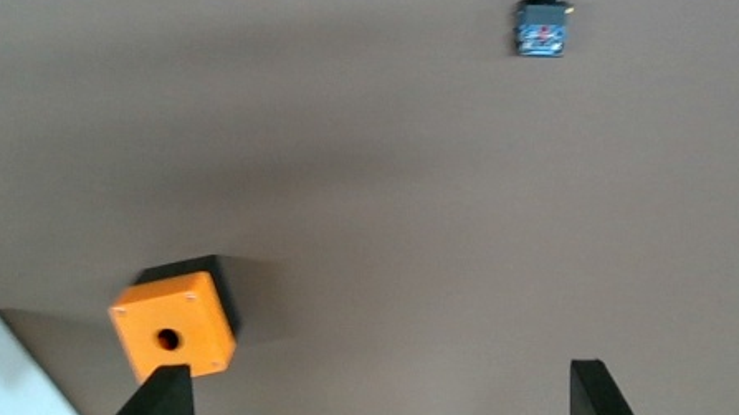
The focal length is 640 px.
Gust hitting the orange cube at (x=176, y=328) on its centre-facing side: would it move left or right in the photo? left
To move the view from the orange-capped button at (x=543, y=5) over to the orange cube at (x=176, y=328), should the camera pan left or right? left
